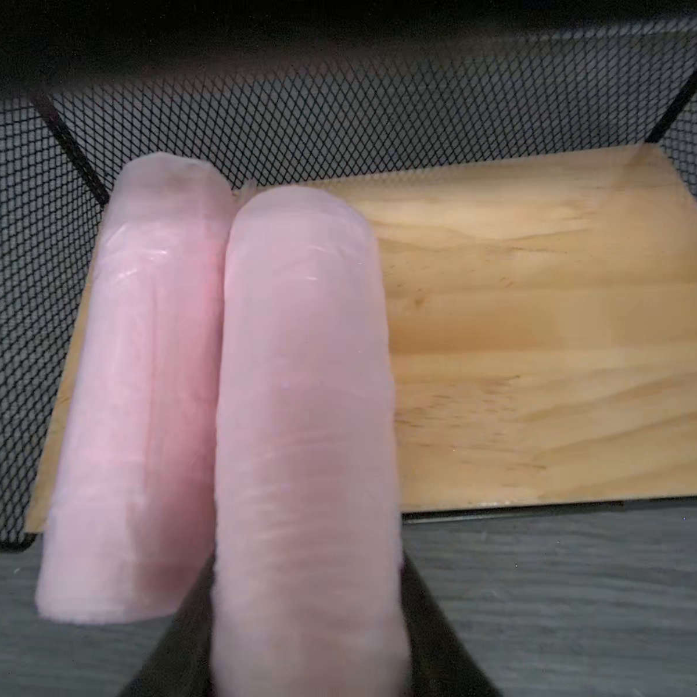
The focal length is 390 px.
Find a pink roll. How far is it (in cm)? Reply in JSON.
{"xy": [129, 524], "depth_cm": 9.1}
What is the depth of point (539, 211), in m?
0.172
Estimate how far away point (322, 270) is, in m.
0.097
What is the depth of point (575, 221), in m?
0.169
